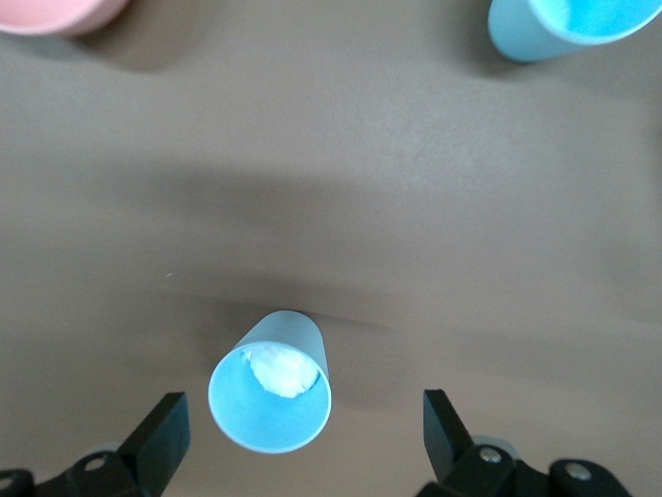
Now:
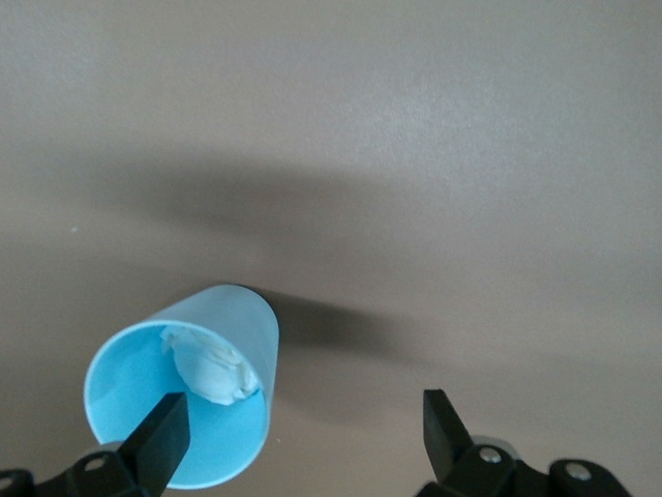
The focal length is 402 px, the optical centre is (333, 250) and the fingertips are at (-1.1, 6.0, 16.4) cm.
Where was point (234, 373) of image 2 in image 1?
[297, 373]
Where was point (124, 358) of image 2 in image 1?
[225, 371]
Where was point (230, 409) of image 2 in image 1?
[294, 401]
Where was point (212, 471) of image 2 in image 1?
[283, 442]
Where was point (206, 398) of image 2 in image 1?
[276, 393]
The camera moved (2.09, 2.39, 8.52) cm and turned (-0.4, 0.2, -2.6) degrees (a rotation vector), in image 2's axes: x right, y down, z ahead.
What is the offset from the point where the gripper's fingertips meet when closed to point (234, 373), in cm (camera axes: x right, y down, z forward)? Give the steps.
Match in image 1: (297, 373)
Lens distortion: small
With the camera's turn undone = (297, 373) rotated by (0.4, -0.2, 2.6) degrees = (290, 368)
Parallax in x = 290 - 234 = 56 px
Pixels from centre = 290 - 333 = -43 px
Depth = (focal length * move right - pixels from centre * move ahead) / parallax = (402 * 2.09 - (-43) * 8.52) / 56 = (840.18 - (-366.36)) / 56 = 1206.54 / 56 = 21.5 cm
Right of the camera = (x - centre x) * depth / focal length = (234 - 333) * 21.5 / 402 = -5.3 cm
Down from the camera = (y - centre y) * depth / focal length = (373 - 250) * 21.5 / 402 = 6.6 cm
Offset = (right, down, depth) - fingertips = (-5.3, 6.6, 21.5) - (-1.1, 6.0, 16.4) = (-4.2, 0.6, 5.1) cm
Would the fingertips close on that exact spot? no
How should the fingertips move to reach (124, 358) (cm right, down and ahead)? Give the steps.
Match in image 1: (225, 371)
Lens distortion: small
With the camera's turn undone = (225, 371) rotated by (0.4, -0.2, 2.6) degrees = (218, 363)
Parallax in x = 218 - 124 = 94 px
Pixels from centre = 218 - 333 = -115 px
Depth = (focal length * move right - pixels from centre * move ahead) / parallax = (402 * 2.09 - (-115) * 8.52) / 94 = (840.18 - (-979.8)) / 94 = 1819.98 / 94 = 19.4 cm
Right of the camera = (x - centre x) * depth / focal length = (124 - 333) * 19.4 / 402 = -10.1 cm
Down from the camera = (y - centre y) * depth / focal length = (358 - 250) * 19.4 / 402 = 5.2 cm
Offset = (right, down, depth) - fingertips = (-10.1, 5.2, 19.4) - (-1.1, 6.0, 16.4) = (-9.0, -0.8, 3.0) cm
Would the fingertips close on that exact spot? no
